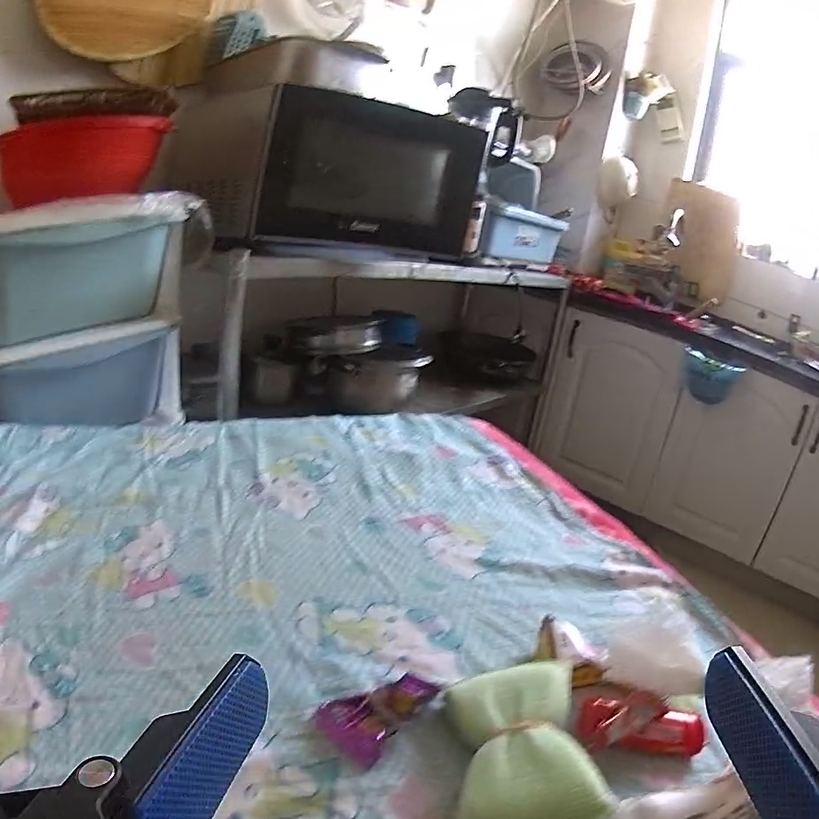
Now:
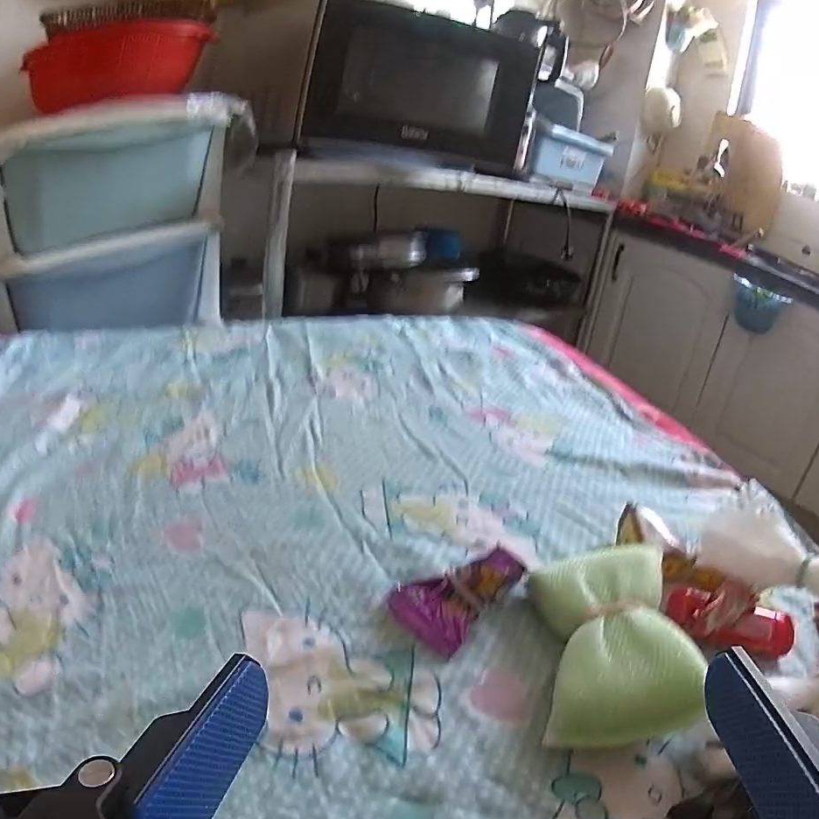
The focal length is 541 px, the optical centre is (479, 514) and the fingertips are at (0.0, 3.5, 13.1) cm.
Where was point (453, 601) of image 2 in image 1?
[373, 718]
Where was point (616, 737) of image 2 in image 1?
out of view
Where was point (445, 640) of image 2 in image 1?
[365, 754]
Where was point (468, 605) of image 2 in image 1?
[387, 722]
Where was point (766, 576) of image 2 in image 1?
[670, 687]
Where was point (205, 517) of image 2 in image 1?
[157, 630]
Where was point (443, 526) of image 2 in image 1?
[370, 643]
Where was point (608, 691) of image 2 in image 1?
[508, 803]
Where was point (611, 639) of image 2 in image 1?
[512, 756]
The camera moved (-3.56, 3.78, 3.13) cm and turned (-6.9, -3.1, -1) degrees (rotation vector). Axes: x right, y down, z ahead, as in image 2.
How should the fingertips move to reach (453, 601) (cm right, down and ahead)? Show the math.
Match in image 1: (373, 718)
Lens distortion: too large to triangulate
Depth by eye ≈ 29.7 cm
Right of the camera = (x - centre x) × depth / focal length = (453 - 479) × 29.7 / 541 = -1.4 cm
Down from the camera = (y - centre y) × depth / focal length = (601 - 514) × 29.7 / 541 = 4.8 cm
From the fingertips = (right, down, depth) - fingertips = (-1.4, 4.8, 29.7) - (0.0, 3.5, 13.1) = (-1.4, 1.3, 16.6) cm
Between the fingers? no
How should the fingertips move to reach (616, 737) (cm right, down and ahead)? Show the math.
Match in image 1: out of view, so can't triangulate
Depth by eye ≈ 23.3 cm
Right of the camera ≈ 6.4 cm
Down from the camera ≈ 10.5 cm
From the fingertips = (right, down, depth) - fingertips = (6.4, 10.5, 23.3) - (0.0, 3.5, 13.1) = (6.4, 7.0, 10.2) cm
Between the fingers? no
